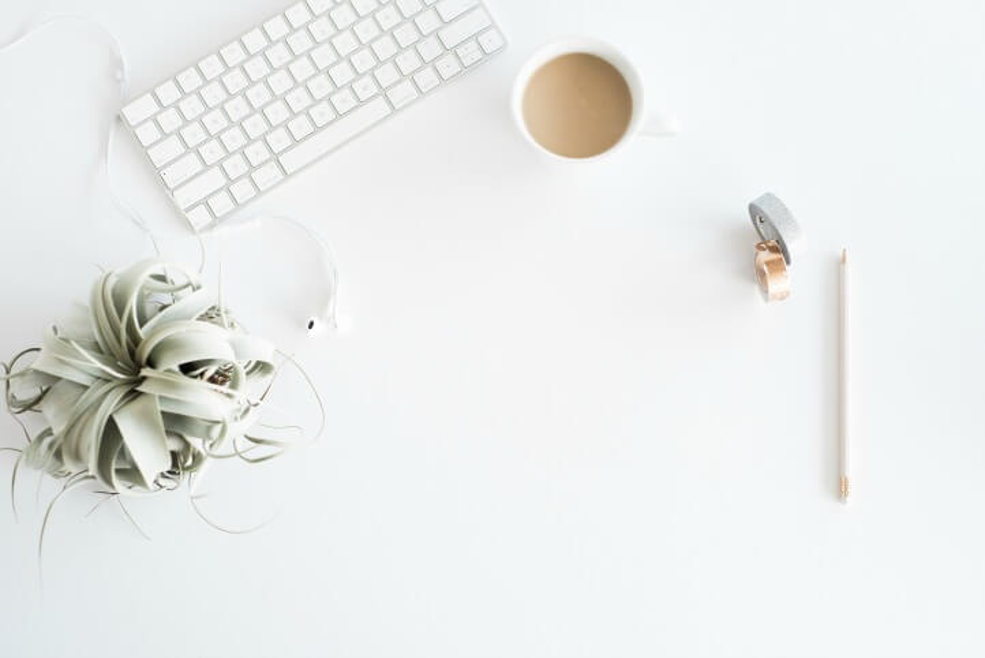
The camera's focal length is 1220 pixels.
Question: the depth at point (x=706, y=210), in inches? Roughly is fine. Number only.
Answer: 37

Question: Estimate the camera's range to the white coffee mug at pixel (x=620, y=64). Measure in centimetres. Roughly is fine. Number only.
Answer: 89

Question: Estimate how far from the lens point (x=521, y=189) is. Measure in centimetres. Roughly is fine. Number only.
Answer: 94

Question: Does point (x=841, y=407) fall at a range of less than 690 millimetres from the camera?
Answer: nope

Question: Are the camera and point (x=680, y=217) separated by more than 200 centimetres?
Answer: nope

